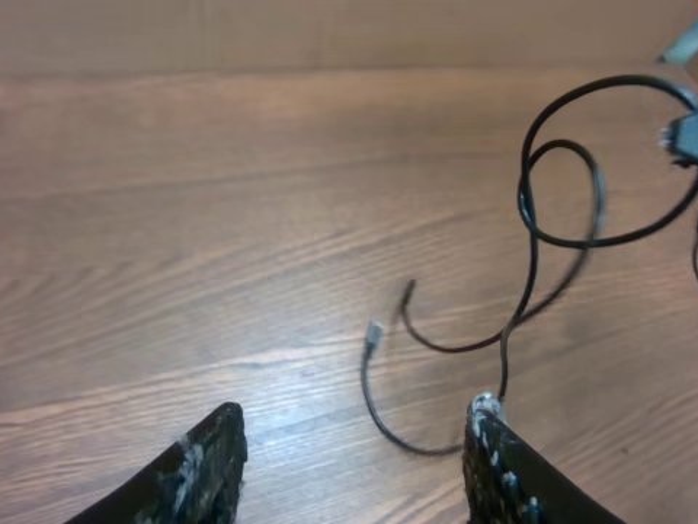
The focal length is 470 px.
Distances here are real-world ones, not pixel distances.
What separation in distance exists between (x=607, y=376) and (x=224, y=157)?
51.4cm

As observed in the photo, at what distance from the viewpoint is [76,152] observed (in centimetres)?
51.8

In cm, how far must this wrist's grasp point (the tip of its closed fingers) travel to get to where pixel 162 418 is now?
37.9

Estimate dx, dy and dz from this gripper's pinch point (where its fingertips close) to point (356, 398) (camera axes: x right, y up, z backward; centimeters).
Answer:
(0.7, -10.0, -36.9)

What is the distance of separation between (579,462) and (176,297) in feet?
1.466

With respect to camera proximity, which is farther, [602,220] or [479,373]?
[602,220]

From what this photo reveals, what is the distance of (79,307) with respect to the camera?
446 millimetres

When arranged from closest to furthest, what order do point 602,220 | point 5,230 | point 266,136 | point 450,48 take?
point 5,230, point 266,136, point 602,220, point 450,48

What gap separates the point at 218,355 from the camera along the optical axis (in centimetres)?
45.4

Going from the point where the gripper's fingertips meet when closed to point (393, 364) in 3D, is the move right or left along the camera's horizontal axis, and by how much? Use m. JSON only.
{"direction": "right", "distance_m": 0.044}

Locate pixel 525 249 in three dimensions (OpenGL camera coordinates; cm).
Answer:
(22.6, 1.6, -59.6)

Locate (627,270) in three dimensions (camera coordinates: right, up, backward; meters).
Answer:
(0.374, -0.011, -0.620)

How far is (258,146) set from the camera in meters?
0.576

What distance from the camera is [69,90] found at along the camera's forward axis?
55.2 cm

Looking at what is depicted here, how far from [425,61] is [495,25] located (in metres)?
0.111

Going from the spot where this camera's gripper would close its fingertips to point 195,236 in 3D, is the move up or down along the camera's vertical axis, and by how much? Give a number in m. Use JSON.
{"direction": "up", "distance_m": 0.061}

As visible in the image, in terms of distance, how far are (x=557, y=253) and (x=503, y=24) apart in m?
0.349

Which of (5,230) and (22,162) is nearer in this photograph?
(5,230)

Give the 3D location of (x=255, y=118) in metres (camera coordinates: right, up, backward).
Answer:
(-0.117, 0.179, -0.595)

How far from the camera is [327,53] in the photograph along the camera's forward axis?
640 millimetres

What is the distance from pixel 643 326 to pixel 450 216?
28.2 cm

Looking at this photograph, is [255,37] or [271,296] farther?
[255,37]

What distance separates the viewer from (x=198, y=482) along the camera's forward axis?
70 millimetres

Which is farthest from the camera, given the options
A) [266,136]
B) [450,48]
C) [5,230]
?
[450,48]

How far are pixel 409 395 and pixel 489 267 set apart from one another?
19.3 centimetres

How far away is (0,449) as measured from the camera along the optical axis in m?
0.384

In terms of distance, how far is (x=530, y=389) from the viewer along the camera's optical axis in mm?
509
